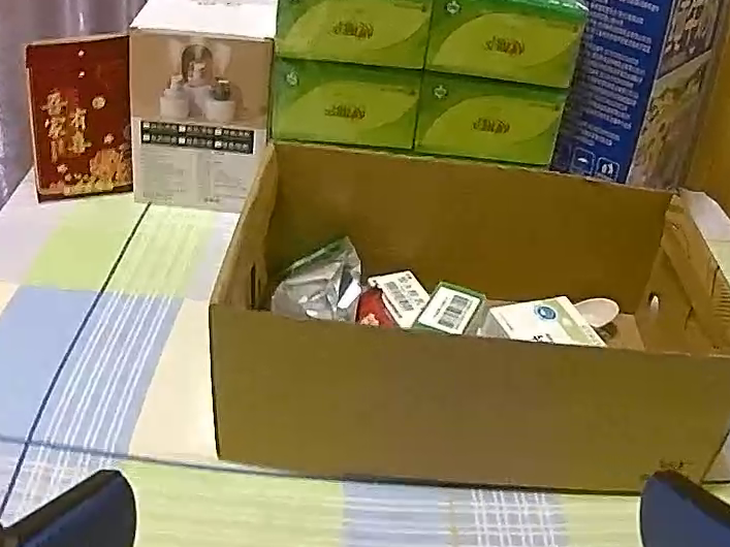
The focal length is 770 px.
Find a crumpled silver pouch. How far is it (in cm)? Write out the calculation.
Location: (318, 281)
Endpoints: (282, 276), (362, 280)
Apparent size = sqrt((362 - 282)^2 + (280 - 276)^2) = 80 px
Physical size ≈ 6.3 cm
Depth = focal length * physical size / apparent size = 770 * 6.3 / 80 = 60.6 cm
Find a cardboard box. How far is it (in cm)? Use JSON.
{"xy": [478, 399], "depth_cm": 45.5}
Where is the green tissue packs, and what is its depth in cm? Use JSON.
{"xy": [441, 58], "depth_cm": 66.0}
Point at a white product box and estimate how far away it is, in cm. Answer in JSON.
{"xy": [199, 100], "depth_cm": 67.8}
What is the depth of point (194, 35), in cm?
64.2
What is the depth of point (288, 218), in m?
0.633
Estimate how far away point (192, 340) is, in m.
0.594
